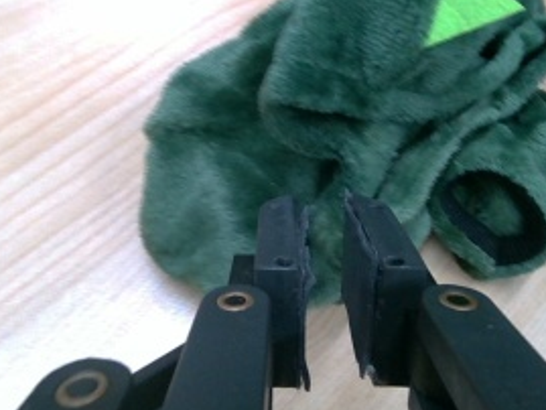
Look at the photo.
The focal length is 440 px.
Point <394, 13> appears at a camera distance of 4.5 inches.
The range offset of point <366, 394> beyond the cloth located at <374, 96> is 1.2 inches.
Point <23, 47> appears at a camera distance of 8.1 inches.
Seen from the camera, point <157, 315> lies at a depth of 6.3 inches.
Out of point <327, 342> and point <400, 137>, the one further from the camera is point <327, 342>.
From the viewpoint of this photo, point <390, 151> is 5.4 inches away.
The actual distance between point <23, 47> and the cloth located at <374, 96> is close to 6.7 inches.
